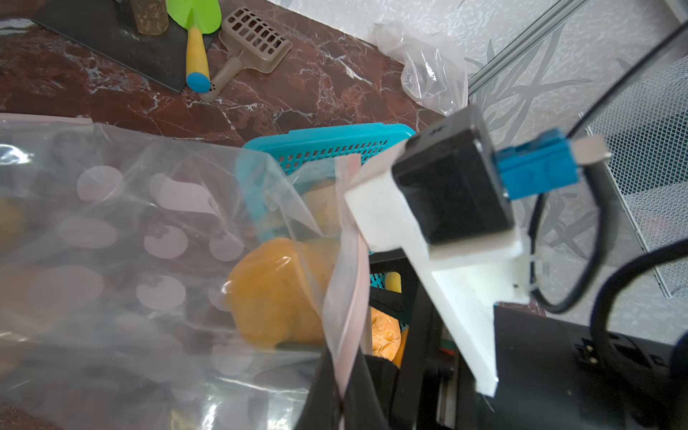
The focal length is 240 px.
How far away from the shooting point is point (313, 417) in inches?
2.35

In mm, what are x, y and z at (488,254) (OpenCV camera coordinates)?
(41, 11, 67)

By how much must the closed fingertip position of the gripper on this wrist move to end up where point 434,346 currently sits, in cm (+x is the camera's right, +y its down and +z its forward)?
(3.9, 0.2, 0.7)

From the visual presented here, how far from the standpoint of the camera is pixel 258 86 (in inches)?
14.60

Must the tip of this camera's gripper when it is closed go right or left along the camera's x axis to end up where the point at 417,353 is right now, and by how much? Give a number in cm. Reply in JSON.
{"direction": "right", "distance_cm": 3.1}

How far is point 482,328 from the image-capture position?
88 mm

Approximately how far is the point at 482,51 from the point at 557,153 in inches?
32.13

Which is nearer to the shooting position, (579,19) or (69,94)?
(69,94)

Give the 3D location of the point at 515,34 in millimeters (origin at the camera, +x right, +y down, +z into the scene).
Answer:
(469, -453, 649)

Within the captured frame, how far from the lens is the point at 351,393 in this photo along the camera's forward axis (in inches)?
2.62

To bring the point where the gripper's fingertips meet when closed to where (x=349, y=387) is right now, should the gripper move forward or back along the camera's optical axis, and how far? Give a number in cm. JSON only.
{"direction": "back", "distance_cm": 2.6}

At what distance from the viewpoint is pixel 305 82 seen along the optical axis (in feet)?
1.38

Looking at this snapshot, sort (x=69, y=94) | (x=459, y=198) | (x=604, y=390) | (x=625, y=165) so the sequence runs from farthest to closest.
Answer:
(x=625, y=165)
(x=69, y=94)
(x=604, y=390)
(x=459, y=198)

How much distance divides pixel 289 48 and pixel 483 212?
1.518 feet

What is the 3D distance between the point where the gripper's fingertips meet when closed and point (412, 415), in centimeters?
3.2

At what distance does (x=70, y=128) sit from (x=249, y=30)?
25.6 centimetres

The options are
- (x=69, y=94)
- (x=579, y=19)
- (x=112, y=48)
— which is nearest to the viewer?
(x=69, y=94)

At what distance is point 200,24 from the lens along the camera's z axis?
343 millimetres

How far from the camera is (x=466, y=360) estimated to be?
87 mm

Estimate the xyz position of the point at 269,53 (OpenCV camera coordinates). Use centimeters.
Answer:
(-11.5, -23.5, 37.7)

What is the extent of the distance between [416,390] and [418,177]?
0.08 m

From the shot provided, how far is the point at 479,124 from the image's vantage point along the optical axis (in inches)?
2.40

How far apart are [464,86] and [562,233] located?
0.42 meters

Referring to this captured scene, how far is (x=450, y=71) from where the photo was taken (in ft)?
1.82

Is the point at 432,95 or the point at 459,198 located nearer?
the point at 459,198

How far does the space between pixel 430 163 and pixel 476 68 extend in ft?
2.86

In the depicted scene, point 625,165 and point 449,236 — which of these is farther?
point 625,165
